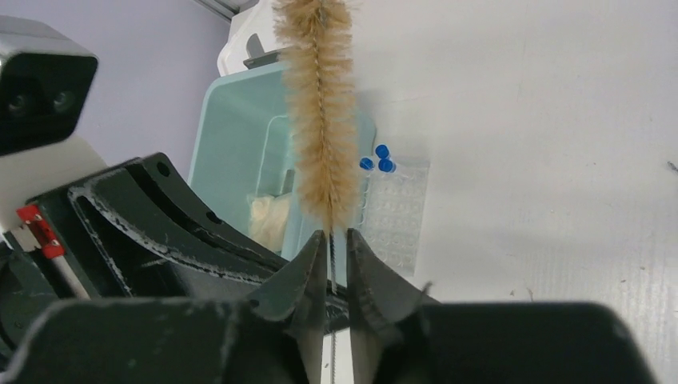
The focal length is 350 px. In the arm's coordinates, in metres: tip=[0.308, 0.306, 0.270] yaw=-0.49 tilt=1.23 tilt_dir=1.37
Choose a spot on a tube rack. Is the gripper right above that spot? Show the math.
Tube rack: pixel (396, 216)
Where the gripper would land: (501, 260)
Offset right in the image ≈ -0.113 m
Offset up in the image ≈ 0.057 m
Image right, in the arm's axes = (cos(yaw), sin(yaw)) = (cos(-0.49), sin(-0.49)) = (0.882, -0.471)
Image up, in the arm's axes = (-sin(yaw), cos(yaw)) = (0.471, 0.882)
Move = offset right × image right + offset up × image up = -0.113 × (0.882, -0.471) + 0.057 × (0.471, 0.882) = (-0.073, 0.103) m
New position = tip + move = (0.308, 0.306) + (-0.073, 0.103) = (0.235, 0.409) m
Length of the move = √((-0.073)² + 0.103²) = 0.126 m
Lined up (within 0.02 m)? 0.126 ≥ 0.02, so no
